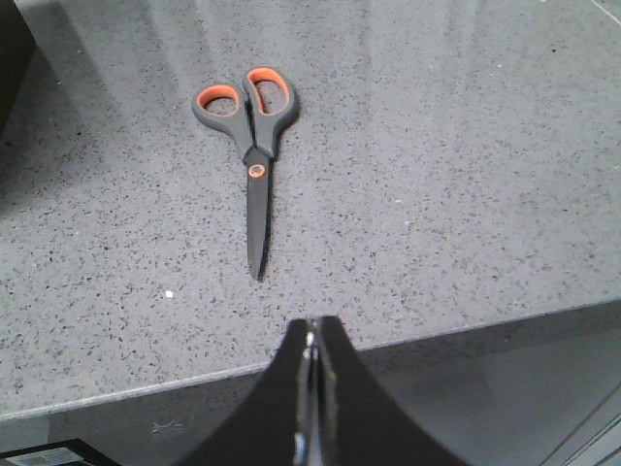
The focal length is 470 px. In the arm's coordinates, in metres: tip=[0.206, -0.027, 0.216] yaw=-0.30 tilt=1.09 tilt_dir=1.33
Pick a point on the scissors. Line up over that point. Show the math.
Scissors: at (255, 128)
Where the gripper would land: below the image
Gap right in the image ≈ -0.050 m
Gap up in the image ≈ 0.221 m
Image right, in the arm's axes = (cos(yaw), sin(yaw)) = (cos(-0.30), sin(-0.30)) = (0.955, -0.296)
Image up, in the arm's axes = (-sin(yaw), cos(yaw)) = (0.296, 0.955)
Move = gap right × image right + gap up × image up = -0.050 × (0.955, -0.296) + 0.221 × (0.296, 0.955) = (0.018, 0.226) m
Target = tip + move = (0.206, -0.027) + (0.018, 0.226) = (0.224, 0.199) m
Length of the move = √(0.018² + 0.226²) = 0.227 m
Lined up before moving (within 0.02 m)? 0.227 ≥ 0.02, so no
